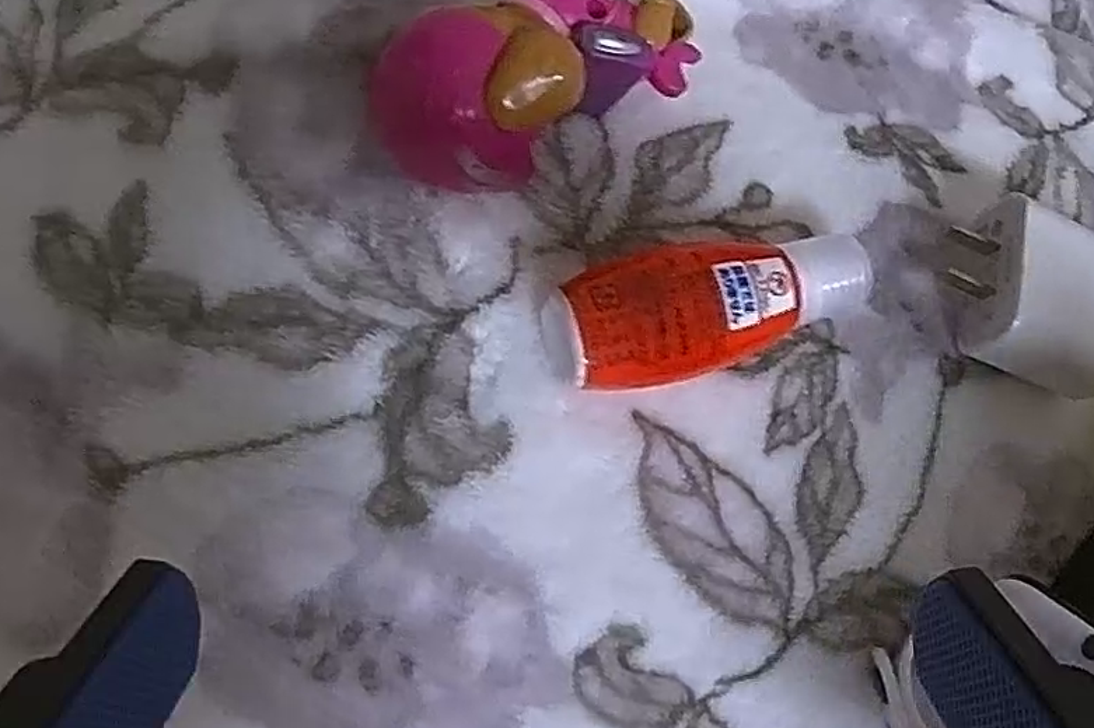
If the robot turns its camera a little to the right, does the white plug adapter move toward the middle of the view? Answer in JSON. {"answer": "yes"}
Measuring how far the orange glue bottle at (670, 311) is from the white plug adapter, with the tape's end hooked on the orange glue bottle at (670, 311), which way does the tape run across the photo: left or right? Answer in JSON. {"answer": "right"}
